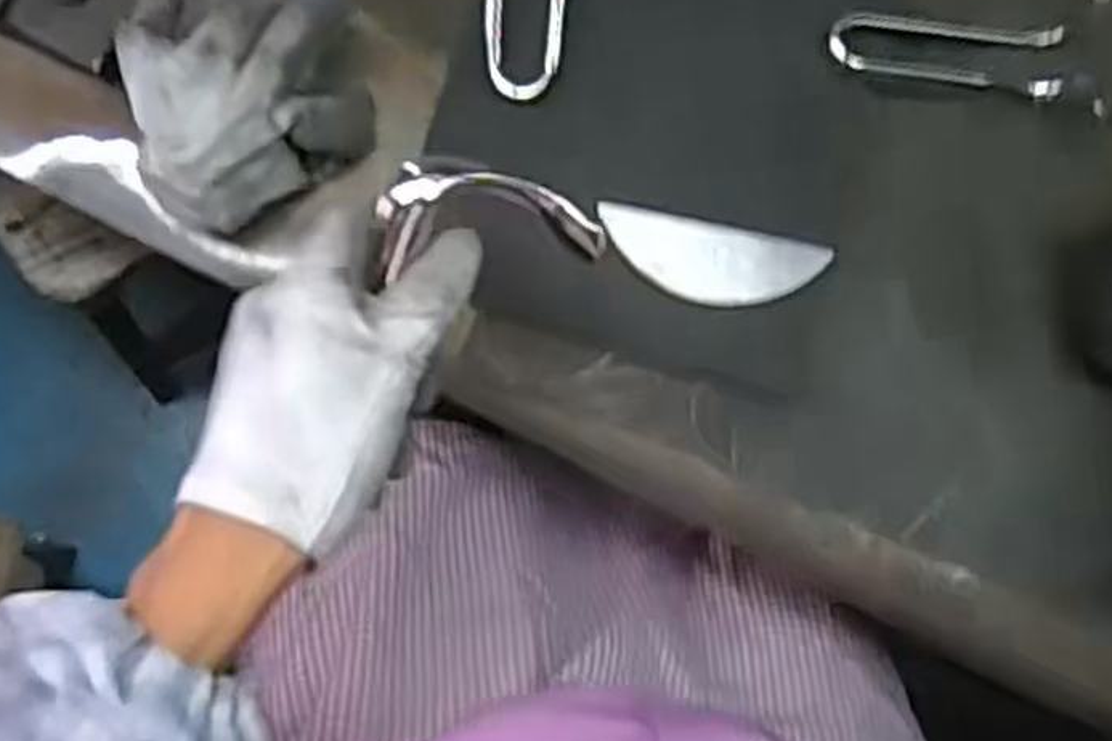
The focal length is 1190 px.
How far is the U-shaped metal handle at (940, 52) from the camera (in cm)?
52.6
